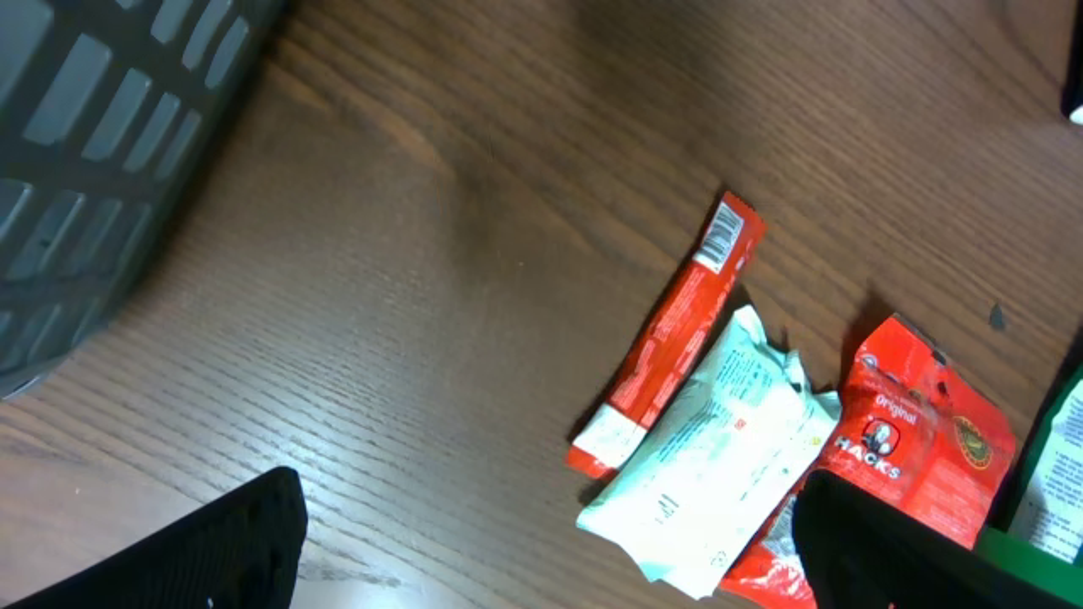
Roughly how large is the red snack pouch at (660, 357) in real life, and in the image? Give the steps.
True size ≈ 15.4 cm
Opposite edges: (590, 473), (751, 209)
Size in the image = √((751 − 590)² + (473 − 209)²) = 309 px
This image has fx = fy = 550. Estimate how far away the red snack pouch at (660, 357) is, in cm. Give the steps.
Depth = focal length × true size ÷ size in the image = 550 × 15.4 ÷ 309 = 27.4 cm
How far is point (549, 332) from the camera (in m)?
0.267
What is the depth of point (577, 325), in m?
0.269
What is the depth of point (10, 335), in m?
0.150
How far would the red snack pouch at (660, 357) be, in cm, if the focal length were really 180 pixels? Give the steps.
Depth = focal length × true size ÷ size in the image = 180 × 15.4 ÷ 309 = 9.0 cm
